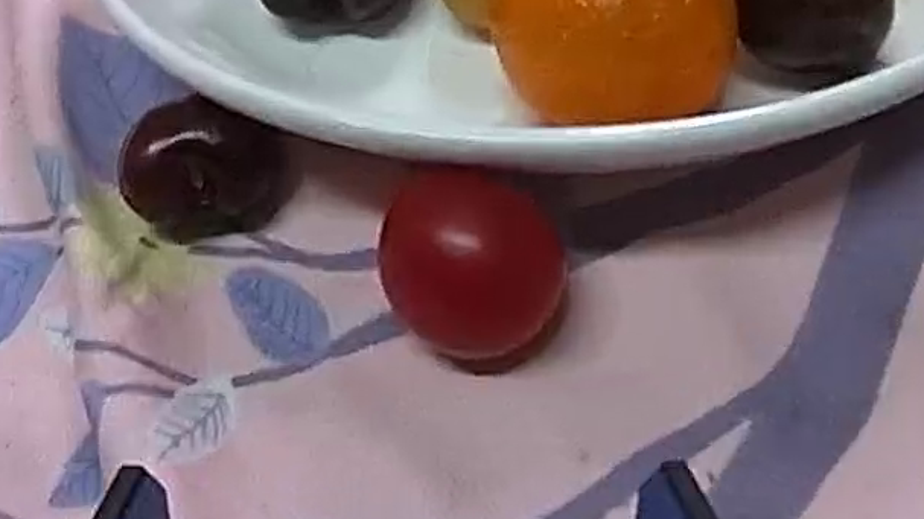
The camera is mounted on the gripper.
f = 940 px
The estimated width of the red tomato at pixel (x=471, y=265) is 0.032 m.
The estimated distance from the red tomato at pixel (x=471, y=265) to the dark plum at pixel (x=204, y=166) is 0.063 m.
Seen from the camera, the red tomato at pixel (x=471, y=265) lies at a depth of 0.151 m.
